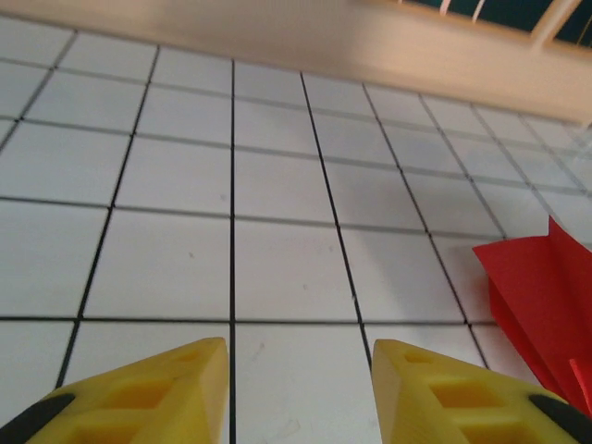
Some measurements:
How far am I from the layered red paper at (x=539, y=275), measured at the fingertips in cm? A rough figure will do. Just the number.
=> 29
